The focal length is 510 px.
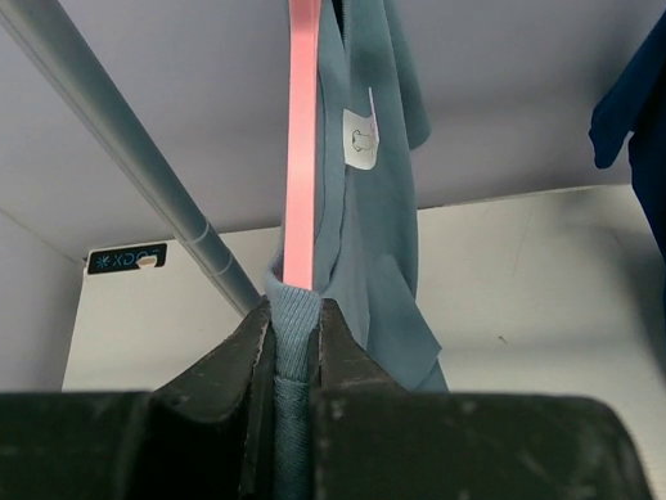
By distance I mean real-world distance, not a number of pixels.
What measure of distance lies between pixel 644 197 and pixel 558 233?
0.432 feet

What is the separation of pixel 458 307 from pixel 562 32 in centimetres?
28.3

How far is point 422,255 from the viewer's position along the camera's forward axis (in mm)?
589

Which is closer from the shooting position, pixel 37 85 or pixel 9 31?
pixel 9 31

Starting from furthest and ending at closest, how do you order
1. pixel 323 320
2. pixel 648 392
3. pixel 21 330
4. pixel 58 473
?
1. pixel 21 330
2. pixel 648 392
3. pixel 323 320
4. pixel 58 473

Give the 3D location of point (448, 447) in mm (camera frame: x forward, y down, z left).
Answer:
(33, 13, -7)

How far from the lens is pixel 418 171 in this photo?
57.9 cm

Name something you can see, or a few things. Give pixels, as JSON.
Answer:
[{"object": "pink hanger", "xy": [304, 106]}, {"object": "shirt", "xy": [374, 196]}]

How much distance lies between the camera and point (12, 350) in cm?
56.1

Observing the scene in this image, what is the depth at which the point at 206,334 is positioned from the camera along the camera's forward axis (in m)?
0.589

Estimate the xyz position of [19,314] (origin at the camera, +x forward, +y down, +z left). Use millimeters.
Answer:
(580, 76, 369)

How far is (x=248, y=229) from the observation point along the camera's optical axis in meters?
0.656

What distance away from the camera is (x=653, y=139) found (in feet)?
1.359

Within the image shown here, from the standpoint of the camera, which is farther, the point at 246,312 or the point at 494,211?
the point at 494,211

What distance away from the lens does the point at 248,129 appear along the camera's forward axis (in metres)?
0.499

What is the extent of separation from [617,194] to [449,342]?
26.3 centimetres

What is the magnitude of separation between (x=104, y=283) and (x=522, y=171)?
53.7 cm

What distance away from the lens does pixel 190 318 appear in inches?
23.73
